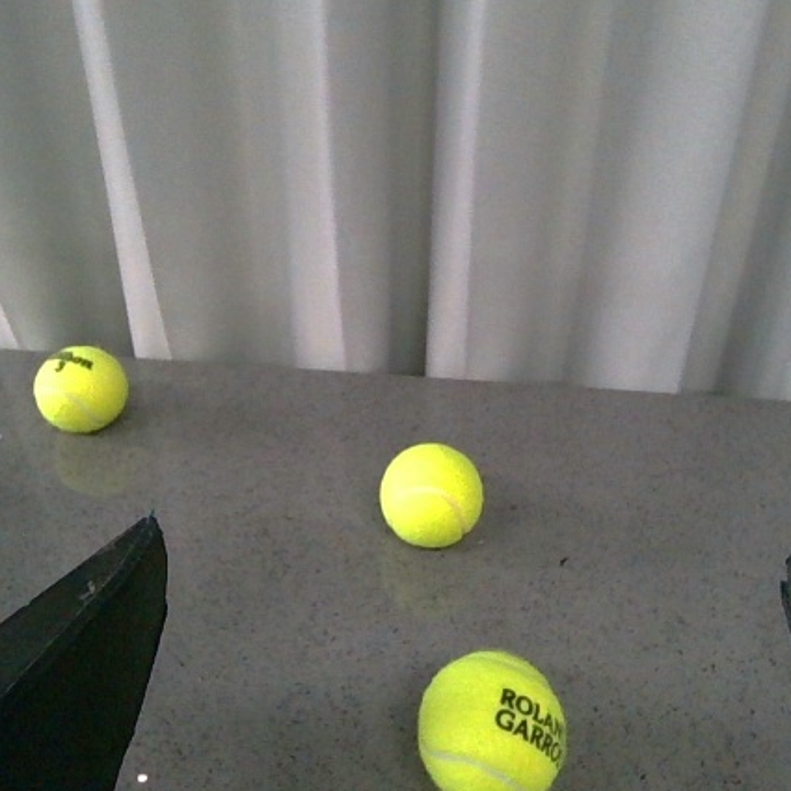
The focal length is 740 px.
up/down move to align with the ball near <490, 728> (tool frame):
21.8 centimetres down
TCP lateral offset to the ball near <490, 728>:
2.9 centimetres to the right
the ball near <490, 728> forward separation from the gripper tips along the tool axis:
12.2 centimetres
